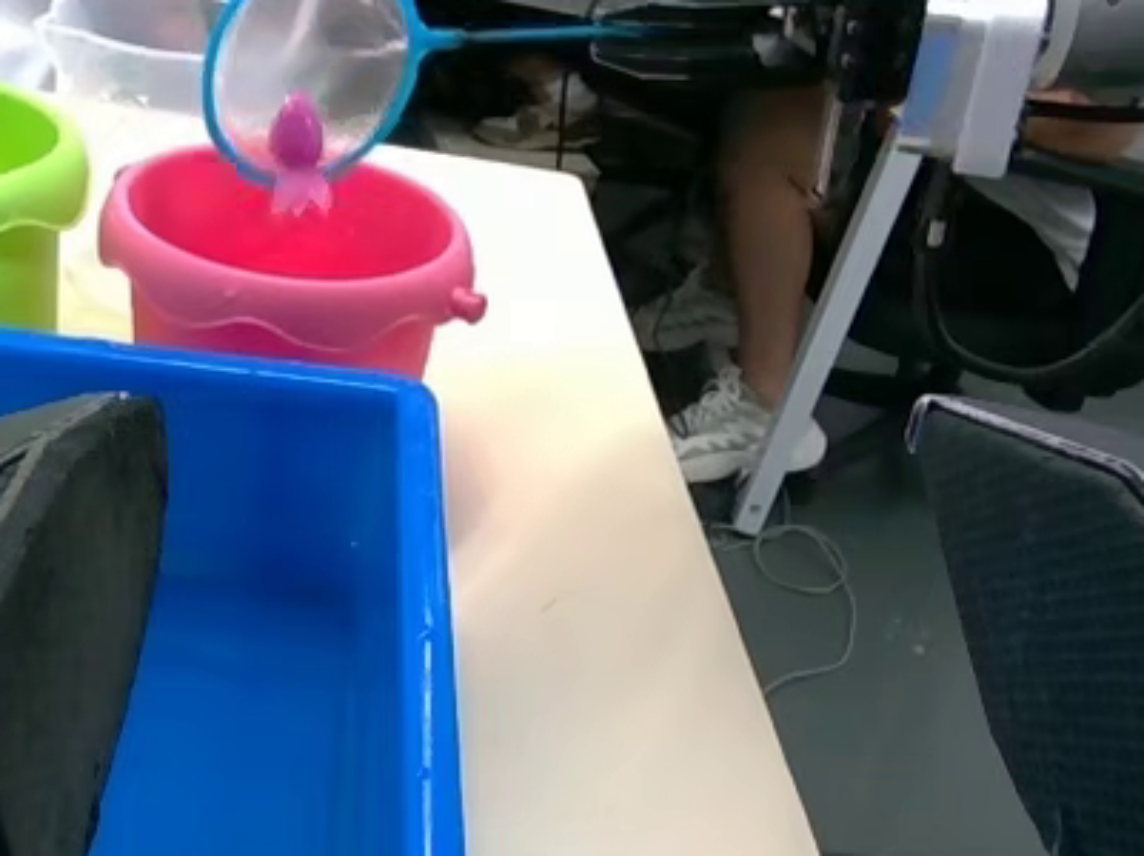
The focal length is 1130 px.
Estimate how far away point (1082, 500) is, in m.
0.07
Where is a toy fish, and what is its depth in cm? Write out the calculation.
Location: (298, 138)
Endpoints: (295, 95), (301, 212)
Span in pixels = √((301 - 295)² + (212 - 95)²) = 117 px
Actual span ≈ 3.7 cm
Depth = focal length · actual span / span in pixels = 1130 · 3.7 / 117 = 35.7 cm
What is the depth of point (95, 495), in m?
0.08
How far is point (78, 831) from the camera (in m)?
0.08
